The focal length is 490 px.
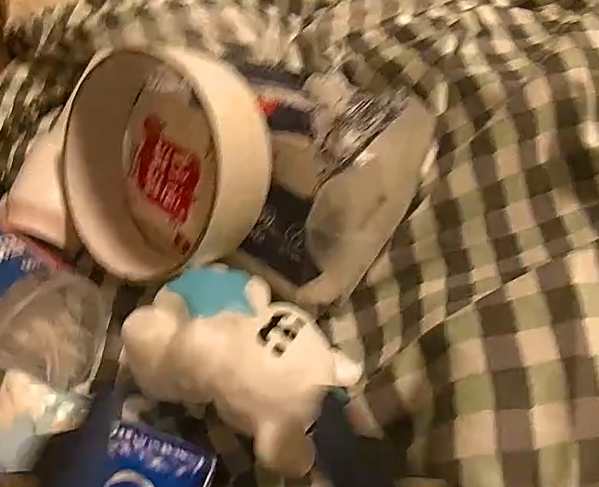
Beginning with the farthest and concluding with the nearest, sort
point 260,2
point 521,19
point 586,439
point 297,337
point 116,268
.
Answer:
1. point 260,2
2. point 521,19
3. point 116,268
4. point 297,337
5. point 586,439

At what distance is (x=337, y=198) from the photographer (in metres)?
0.148

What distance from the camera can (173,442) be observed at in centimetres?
13.6

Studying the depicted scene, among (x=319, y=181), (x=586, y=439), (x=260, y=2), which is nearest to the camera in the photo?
(x=586, y=439)

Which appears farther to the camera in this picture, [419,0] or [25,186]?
[419,0]

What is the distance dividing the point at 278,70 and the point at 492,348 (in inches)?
4.56

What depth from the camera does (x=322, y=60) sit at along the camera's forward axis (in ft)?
0.731

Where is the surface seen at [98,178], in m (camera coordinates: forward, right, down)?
(0.187, -0.082, -0.028)

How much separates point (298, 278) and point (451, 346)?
5.8 centimetres

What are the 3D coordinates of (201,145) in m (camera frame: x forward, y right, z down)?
(0.169, -0.034, -0.035)

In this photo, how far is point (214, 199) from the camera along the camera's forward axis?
0.146m

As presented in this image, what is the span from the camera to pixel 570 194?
157mm

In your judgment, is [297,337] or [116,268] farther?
[116,268]

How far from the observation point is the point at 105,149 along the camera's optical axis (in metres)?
0.185

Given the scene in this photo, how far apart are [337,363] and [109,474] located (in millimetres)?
74

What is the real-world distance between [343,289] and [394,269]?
0.067ft

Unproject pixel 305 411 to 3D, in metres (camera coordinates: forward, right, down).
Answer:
(0.126, 0.002, 0.045)

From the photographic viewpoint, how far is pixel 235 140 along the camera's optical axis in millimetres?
148

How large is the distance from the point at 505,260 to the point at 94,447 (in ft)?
0.457

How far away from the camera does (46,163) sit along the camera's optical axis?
183 millimetres

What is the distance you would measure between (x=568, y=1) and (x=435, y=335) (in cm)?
18.3

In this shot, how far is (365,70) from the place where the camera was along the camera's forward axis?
21.0 centimetres

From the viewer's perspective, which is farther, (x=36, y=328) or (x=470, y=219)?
(x=470, y=219)
